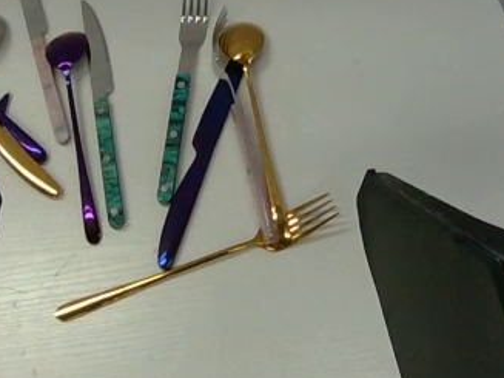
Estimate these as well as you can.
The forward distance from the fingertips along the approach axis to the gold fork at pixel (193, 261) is 12 centimeters.
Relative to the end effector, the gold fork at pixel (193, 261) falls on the right.
